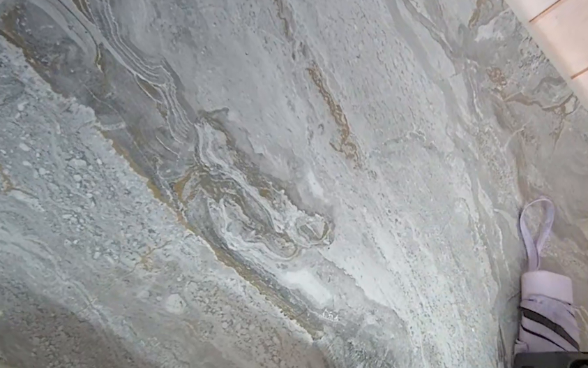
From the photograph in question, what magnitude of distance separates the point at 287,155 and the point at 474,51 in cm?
21.0

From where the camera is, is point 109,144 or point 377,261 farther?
point 377,261

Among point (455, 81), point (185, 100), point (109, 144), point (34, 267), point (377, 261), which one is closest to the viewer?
point (34, 267)

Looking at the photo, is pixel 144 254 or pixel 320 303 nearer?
pixel 144 254

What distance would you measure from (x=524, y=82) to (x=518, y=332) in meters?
0.224

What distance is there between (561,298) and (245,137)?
290mm

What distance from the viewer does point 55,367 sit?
249mm

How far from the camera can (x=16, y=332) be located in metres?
0.249

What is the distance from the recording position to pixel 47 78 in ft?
0.940

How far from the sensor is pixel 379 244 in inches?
13.15

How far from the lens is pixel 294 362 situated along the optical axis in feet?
0.951

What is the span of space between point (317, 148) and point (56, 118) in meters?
0.146

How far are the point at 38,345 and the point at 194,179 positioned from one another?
112mm

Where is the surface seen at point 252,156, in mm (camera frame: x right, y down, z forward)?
(-23, -14, 316)

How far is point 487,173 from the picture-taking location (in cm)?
39.4

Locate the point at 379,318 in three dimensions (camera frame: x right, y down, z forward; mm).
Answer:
(60, 89, 319)

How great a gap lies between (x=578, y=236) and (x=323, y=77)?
0.292 m

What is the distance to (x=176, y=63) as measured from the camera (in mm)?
314

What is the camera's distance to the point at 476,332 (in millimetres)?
348

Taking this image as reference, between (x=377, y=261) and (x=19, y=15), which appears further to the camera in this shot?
(x=377, y=261)

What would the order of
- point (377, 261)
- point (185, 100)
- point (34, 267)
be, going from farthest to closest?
point (377, 261), point (185, 100), point (34, 267)

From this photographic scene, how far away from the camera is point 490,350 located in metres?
0.349

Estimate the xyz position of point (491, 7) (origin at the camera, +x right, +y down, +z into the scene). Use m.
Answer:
(0.185, -0.152, 0.443)
